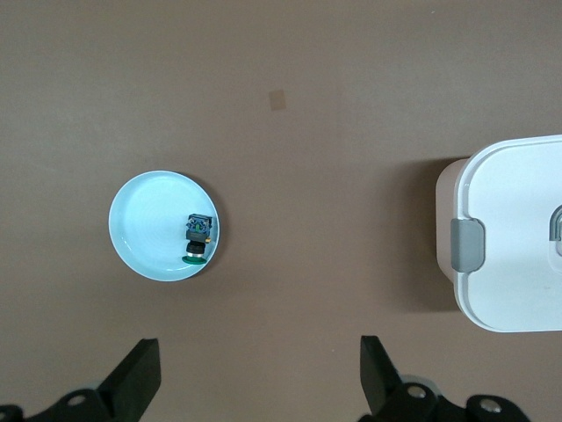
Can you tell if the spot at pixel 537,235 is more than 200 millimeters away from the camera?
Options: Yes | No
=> Yes
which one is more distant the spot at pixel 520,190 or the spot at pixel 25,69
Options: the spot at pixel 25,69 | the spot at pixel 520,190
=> the spot at pixel 25,69
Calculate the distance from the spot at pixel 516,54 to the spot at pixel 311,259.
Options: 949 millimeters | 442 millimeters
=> 442 millimeters
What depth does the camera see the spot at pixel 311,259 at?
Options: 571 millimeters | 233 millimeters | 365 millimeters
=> 571 millimeters
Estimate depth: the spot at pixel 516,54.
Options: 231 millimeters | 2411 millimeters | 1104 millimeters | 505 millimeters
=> 505 millimeters
